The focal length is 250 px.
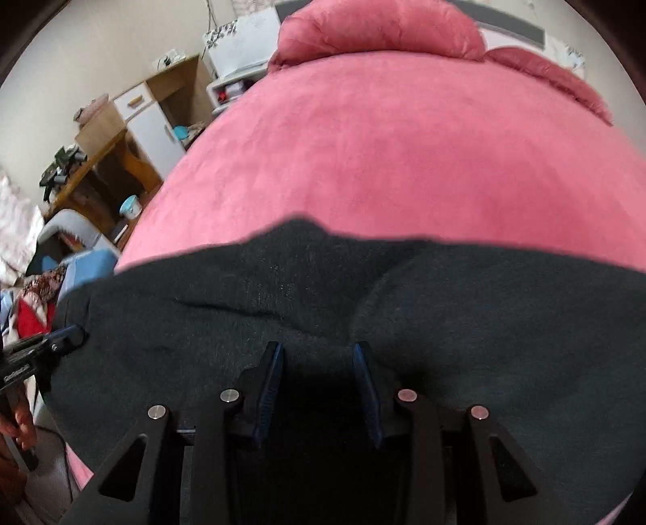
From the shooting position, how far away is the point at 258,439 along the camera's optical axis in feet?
0.208

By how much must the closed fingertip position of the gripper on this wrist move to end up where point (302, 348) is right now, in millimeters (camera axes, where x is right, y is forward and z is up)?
(-8, -6, 2)

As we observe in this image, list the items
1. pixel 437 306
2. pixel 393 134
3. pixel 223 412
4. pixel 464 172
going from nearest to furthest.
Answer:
1. pixel 223 412
2. pixel 437 306
3. pixel 464 172
4. pixel 393 134

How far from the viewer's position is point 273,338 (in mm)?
131

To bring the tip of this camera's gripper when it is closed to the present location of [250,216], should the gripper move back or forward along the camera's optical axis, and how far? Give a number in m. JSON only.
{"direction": "forward", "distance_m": 0.075}

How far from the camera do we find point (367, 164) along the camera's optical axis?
205 millimetres

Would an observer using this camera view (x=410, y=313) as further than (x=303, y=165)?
No

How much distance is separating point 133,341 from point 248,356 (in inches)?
4.21

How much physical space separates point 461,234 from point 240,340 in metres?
0.157

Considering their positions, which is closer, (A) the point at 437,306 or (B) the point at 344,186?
(A) the point at 437,306

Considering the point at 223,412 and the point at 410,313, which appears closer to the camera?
the point at 223,412

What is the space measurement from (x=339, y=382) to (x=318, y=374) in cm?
1.1

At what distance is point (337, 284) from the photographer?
14.0cm

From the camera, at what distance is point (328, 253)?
0.490ft

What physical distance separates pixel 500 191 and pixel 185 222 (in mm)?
307

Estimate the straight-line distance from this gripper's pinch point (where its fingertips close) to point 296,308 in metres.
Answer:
0.025

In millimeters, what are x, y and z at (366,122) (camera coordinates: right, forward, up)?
(61, 252, 189)

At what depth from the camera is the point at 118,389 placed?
0.418 feet

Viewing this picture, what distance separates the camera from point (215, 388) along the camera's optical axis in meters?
0.122

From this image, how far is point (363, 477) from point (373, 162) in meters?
0.232

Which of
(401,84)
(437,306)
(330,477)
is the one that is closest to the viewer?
(330,477)

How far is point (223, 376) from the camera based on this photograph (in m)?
0.125

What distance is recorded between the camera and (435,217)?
0.158 metres

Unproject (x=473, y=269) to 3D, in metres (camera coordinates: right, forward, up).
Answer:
(0.094, 0.126, 0.006)

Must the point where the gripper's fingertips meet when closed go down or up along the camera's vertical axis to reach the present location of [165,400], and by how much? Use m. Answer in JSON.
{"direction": "down", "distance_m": 0.039}

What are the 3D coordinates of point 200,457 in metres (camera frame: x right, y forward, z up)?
(-0.031, 0.048, -0.048)

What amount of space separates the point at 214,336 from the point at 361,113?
30.9 cm
